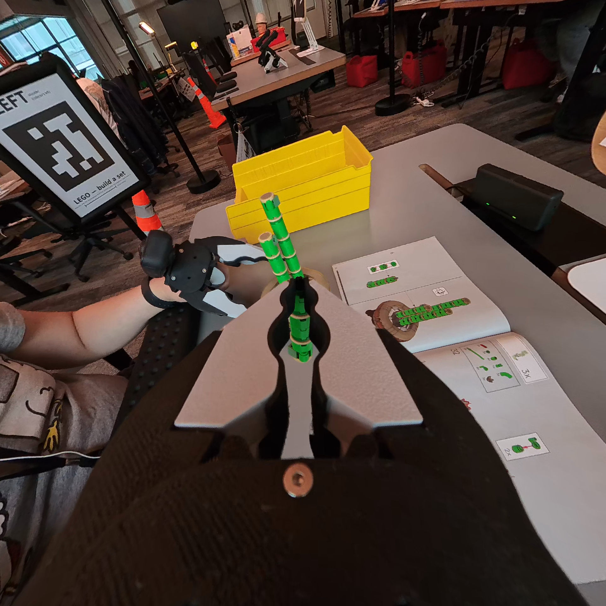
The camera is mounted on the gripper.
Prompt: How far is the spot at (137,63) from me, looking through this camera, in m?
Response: Approximately 2.015 metres

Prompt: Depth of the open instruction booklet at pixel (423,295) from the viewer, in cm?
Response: Approximately 35.6 centimetres

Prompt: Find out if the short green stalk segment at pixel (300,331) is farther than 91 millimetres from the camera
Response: Yes

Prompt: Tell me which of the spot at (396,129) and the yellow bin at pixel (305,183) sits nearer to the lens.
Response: The yellow bin at pixel (305,183)

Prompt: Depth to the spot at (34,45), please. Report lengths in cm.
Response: Approximately 466.4 centimetres

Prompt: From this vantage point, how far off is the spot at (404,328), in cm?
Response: Approximately 32.3 centimetres

